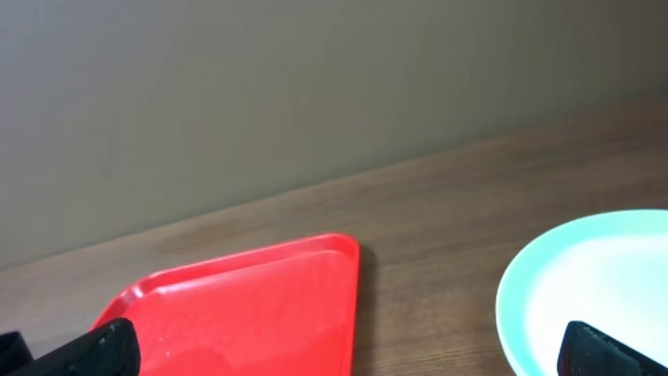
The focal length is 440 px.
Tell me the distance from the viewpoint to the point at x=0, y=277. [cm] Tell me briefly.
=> The estimated depth of the point at x=0, y=277 from the camera is 75.4 cm.
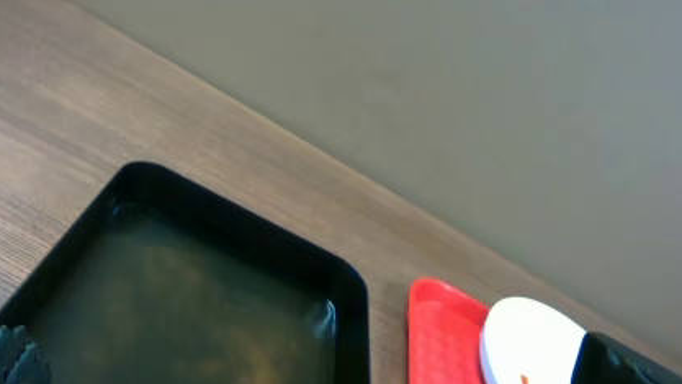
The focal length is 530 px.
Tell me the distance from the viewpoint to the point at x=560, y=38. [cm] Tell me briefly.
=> The estimated depth of the point at x=560, y=38 from the camera is 55.8 cm.
